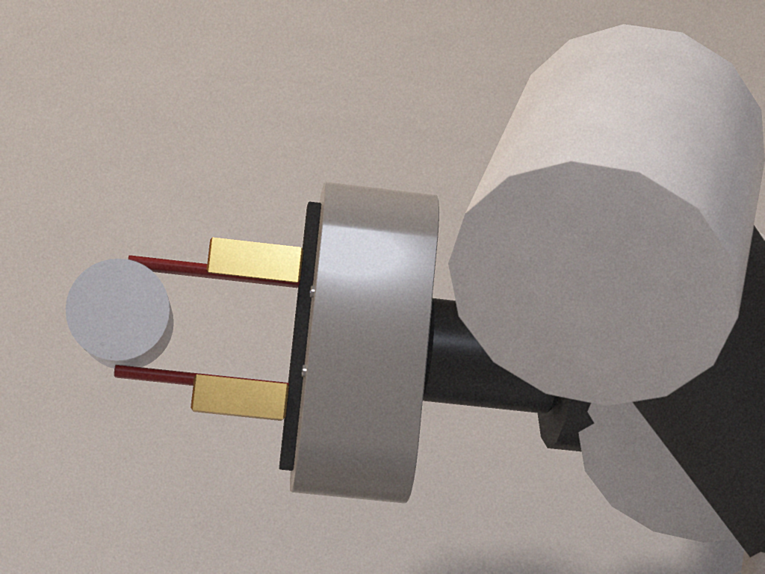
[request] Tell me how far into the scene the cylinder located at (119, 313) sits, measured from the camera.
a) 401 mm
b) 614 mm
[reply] b
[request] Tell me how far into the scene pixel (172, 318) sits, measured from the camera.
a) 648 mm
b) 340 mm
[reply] a
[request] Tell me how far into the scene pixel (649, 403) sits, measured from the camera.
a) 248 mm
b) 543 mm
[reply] b
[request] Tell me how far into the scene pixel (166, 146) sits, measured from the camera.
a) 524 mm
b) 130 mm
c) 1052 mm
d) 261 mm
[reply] c
